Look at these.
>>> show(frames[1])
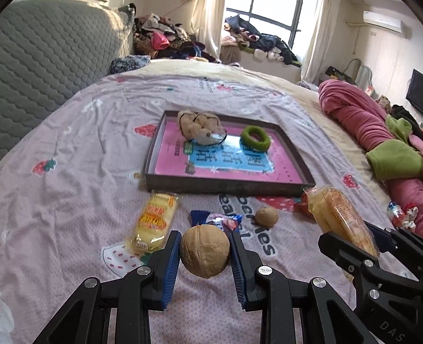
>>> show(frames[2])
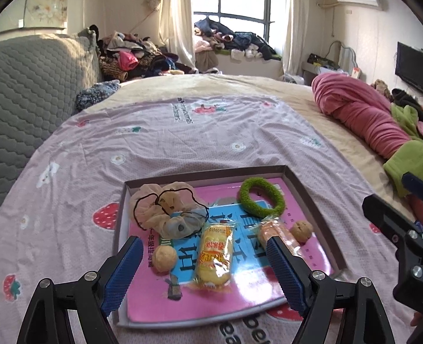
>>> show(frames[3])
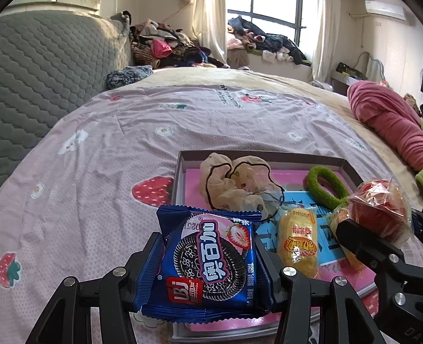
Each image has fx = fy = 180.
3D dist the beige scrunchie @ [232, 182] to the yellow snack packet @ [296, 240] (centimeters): 9
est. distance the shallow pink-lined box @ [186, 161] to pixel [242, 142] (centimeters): 11
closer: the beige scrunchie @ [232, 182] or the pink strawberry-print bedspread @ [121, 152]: beige scrunchie
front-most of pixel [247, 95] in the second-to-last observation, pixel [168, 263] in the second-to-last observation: pixel [168, 263] in the second-to-last observation
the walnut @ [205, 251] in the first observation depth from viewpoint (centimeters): 10
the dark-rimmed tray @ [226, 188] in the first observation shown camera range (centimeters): 29
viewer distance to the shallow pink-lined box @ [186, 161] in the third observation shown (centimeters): 26
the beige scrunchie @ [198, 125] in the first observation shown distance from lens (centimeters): 36
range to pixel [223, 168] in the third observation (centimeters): 19
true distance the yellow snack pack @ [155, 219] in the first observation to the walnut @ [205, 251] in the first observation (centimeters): 13
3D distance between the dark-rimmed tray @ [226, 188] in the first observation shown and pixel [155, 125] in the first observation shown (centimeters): 25
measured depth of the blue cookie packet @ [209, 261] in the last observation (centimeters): 9
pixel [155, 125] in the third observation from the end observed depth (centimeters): 42
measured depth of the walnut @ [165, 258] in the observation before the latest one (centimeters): 19
